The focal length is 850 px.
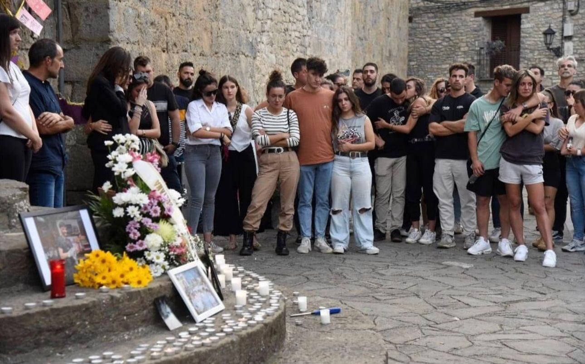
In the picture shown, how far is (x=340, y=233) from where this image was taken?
8.48 m

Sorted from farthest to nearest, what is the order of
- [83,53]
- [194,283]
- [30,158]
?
[83,53], [30,158], [194,283]

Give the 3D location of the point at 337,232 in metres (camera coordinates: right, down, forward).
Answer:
(0.45, 0.51, 8.48)

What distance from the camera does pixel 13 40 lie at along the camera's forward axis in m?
5.50

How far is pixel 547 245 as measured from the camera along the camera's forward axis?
7.95 m

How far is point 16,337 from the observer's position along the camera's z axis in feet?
11.8

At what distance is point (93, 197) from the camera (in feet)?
15.6

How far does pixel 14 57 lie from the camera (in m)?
7.67

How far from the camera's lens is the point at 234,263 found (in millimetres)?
7680

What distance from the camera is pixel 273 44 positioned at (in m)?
13.9

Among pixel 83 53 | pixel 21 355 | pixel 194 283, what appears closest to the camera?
pixel 21 355

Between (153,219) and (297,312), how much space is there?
1.20 metres

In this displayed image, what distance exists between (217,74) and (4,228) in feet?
24.6

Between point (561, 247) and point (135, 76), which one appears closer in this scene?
point (135, 76)

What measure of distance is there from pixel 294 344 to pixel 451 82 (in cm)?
501

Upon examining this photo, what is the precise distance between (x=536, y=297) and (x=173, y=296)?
3370 mm

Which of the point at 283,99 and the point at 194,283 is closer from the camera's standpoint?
the point at 194,283

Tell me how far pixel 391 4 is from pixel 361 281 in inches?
672

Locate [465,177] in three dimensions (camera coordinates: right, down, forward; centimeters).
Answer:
(177, -4, 869)

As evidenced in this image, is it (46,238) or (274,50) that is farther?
(274,50)

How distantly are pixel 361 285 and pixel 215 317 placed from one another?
275 centimetres

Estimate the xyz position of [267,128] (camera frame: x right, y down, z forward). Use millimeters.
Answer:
(-235, -508, 8078)

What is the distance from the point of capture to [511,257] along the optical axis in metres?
8.22
